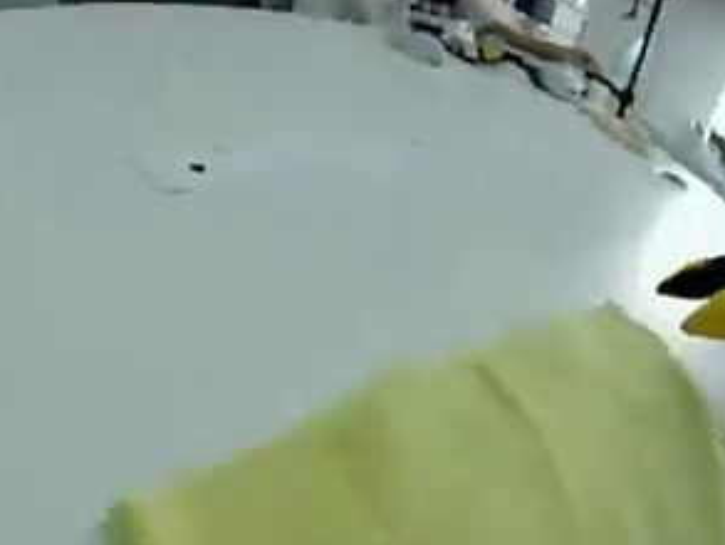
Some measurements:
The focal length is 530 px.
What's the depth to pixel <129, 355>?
17.5 cm
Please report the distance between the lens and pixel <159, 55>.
49.0 cm
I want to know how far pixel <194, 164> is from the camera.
30.6 cm
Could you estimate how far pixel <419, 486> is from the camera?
17.3 cm
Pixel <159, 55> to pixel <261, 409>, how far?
45.0 cm
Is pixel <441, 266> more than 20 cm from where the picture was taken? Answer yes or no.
yes
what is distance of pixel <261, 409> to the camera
17.8 cm
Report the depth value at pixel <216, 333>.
19.9 cm
